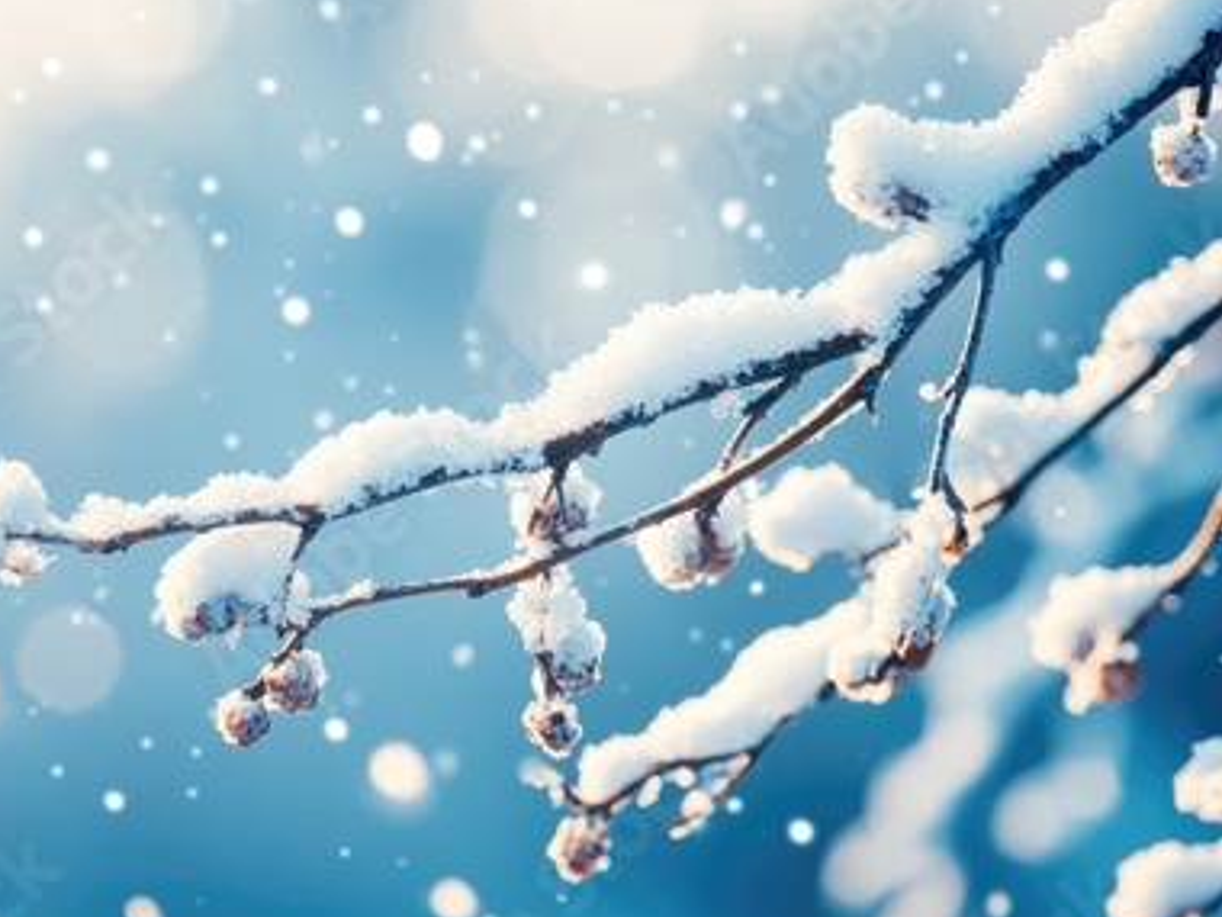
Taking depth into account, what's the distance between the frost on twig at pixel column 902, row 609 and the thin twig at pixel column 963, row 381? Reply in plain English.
The distance from the frost on twig at pixel column 902, row 609 to the thin twig at pixel column 963, row 381 is 1.2 inches.
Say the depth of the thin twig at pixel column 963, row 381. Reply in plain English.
The thin twig at pixel column 963, row 381 lies at roughly 6.8 inches from the camera.
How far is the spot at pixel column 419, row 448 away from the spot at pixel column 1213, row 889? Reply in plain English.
distance from the spot at pixel column 419, row 448 to the spot at pixel column 1213, row 889 is roughly 5.7 inches
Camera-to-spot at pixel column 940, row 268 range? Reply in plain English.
Along the camera's viewing axis, the spot at pixel column 940, row 268 is 6.5 inches out.
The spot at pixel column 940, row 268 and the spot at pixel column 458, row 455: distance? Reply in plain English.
The straight-line distance between the spot at pixel column 940, row 268 and the spot at pixel column 458, row 455 is 2.5 inches.
